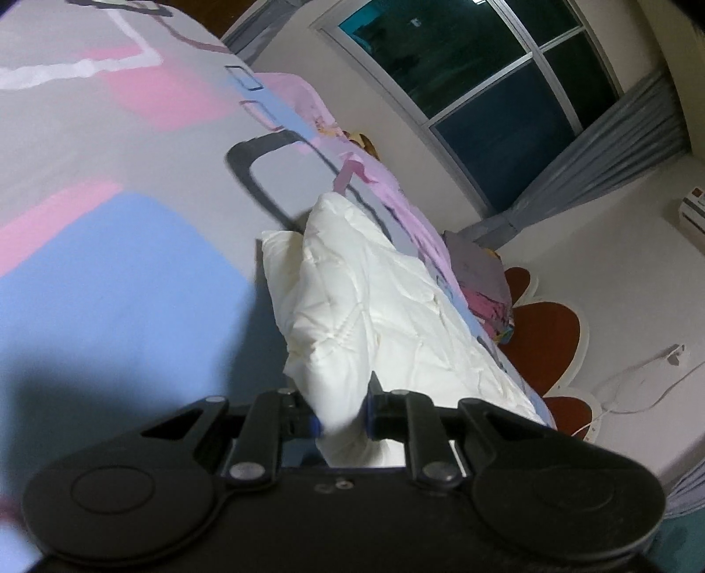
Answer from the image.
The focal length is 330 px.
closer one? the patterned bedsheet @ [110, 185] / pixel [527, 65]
The patterned bedsheet @ [110, 185], by the look of it.

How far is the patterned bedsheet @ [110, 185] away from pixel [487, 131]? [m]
They're about 2.024 m apart.

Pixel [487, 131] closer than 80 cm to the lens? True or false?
False

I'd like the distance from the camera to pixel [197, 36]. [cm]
Depth: 36.6 cm.

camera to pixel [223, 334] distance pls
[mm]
Depth: 189 mm.

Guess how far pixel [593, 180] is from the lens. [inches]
62.1 in from the camera.

